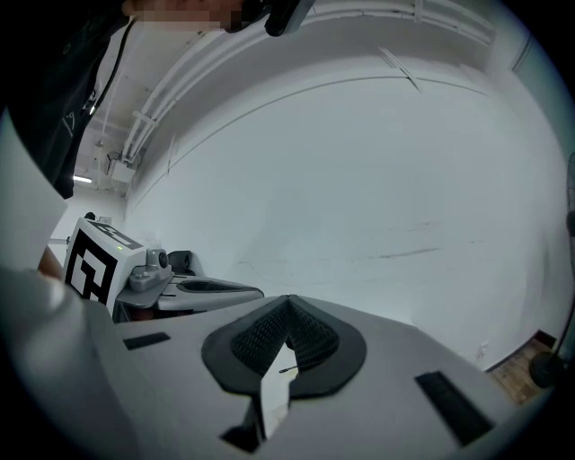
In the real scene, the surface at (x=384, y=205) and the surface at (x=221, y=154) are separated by 1126 millimetres, point to point.
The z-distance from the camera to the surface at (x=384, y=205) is 512 millimetres.
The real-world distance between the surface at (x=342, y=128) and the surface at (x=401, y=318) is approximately 979 millimetres.
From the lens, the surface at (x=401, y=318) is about 440 millimetres away.
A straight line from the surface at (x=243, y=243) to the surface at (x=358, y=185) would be 682 millimetres long.
